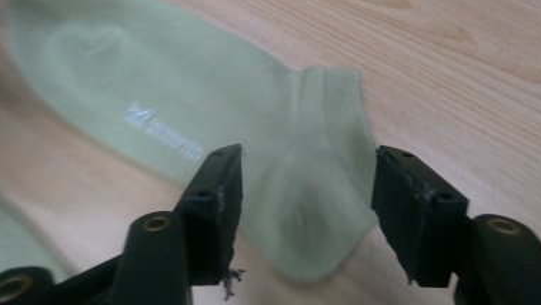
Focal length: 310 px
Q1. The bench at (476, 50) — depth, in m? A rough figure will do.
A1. The camera is 0.16 m from the bench at (476, 50).

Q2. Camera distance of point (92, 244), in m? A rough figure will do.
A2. Approximately 0.13 m.

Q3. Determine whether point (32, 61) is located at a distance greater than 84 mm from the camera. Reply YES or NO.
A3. YES

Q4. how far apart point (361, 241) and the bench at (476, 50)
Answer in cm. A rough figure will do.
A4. 12 cm or so.

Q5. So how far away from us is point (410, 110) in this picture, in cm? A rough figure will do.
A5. Its depth is about 15 cm.

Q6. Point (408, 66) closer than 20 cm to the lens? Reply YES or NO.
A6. YES

